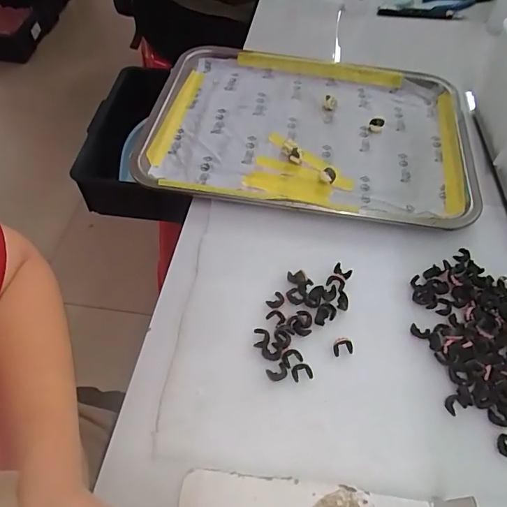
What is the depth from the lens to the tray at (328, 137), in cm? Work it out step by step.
Edges: (134, 147), (481, 196)
True size parallel to the image plane ≈ 40.0 cm
Size in pixels = sqrt((481 - 134)^2 + (196 - 147)^2) = 350 px
Focal length ≈ 430 px
Distance from the camera = focal length * true size / size in pixels = 430 * 40.0 / 350 = 49.1 cm
